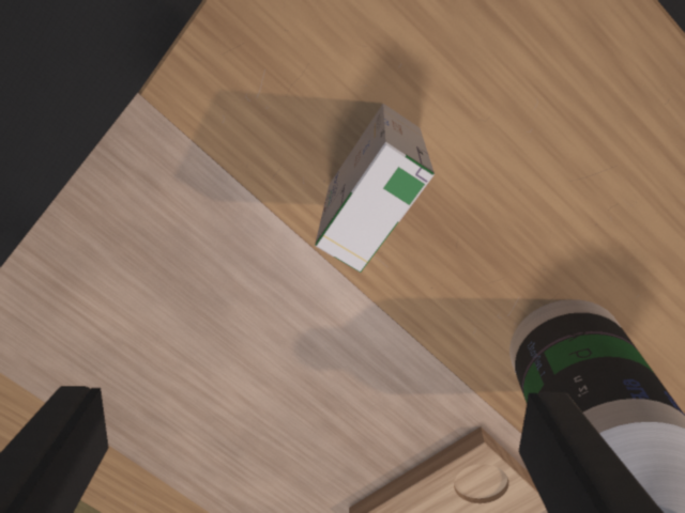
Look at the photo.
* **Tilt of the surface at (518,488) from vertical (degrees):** 90
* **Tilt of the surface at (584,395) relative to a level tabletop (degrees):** 90
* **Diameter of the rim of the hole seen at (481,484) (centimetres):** 3.8
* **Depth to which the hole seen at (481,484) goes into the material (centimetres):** 0.5
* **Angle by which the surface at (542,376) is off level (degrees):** 90
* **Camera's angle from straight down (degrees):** 26
